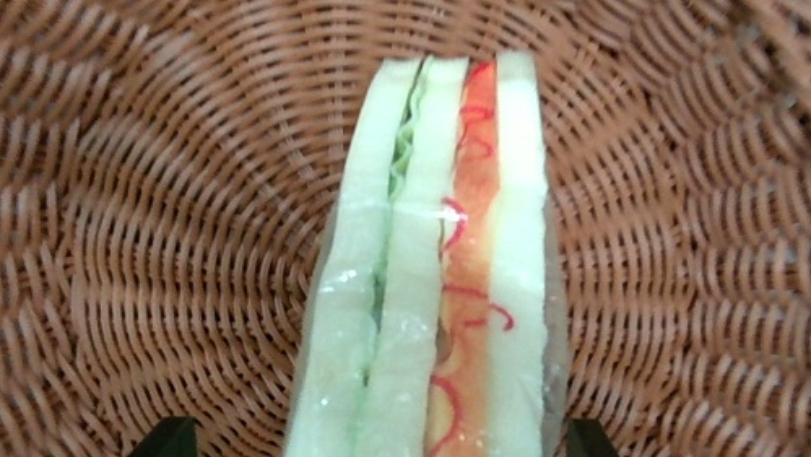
The basket weave at 122,169 is not as close as the sandwich at 429,348 to which side edge of the photo, right or left?
right

In a horizontally flipped copy of this photo, which side would the basket weave at 122,169 be on compared with the sandwich at 429,348, right or left?
right

Would a line sliding down from the top of the photo reach the sandwich at 429,348 before the basket weave at 122,169?
no

